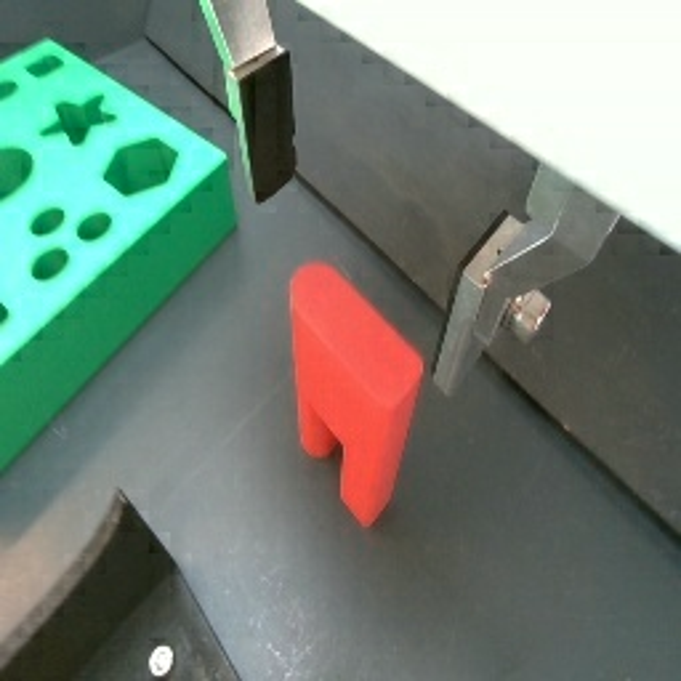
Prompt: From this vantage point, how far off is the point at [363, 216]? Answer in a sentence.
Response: It's roughly 32.9 cm from the lens.

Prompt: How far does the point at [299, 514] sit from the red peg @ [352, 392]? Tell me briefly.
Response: 9.5 cm or so.

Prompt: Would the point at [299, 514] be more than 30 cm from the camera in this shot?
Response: Nope

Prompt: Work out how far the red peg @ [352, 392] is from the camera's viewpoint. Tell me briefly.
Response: About 16.7 cm.

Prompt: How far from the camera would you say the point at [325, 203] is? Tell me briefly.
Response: About 35.7 cm from the camera.

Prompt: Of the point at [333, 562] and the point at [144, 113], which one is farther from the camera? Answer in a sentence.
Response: That would be the point at [144, 113].

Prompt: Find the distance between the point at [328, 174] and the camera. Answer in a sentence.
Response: The camera is 34.6 cm from the point at [328, 174].

